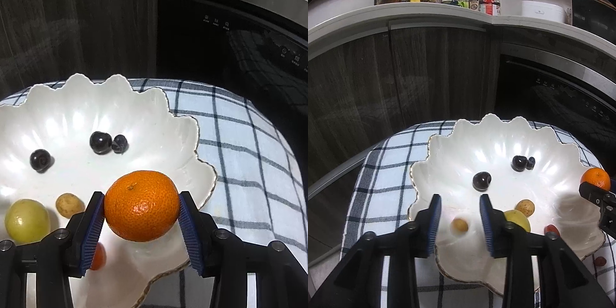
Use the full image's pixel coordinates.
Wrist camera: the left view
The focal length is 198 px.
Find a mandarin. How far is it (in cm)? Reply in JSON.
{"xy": [141, 205], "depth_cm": 9.8}
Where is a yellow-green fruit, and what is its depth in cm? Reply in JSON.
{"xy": [28, 220], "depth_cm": 14.6}
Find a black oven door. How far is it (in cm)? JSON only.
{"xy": [266, 44], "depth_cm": 28.2}
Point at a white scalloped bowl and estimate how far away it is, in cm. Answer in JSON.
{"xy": [80, 95], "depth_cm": 26.4}
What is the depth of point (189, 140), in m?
0.194
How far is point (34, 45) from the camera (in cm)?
38.5
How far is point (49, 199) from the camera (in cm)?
20.6
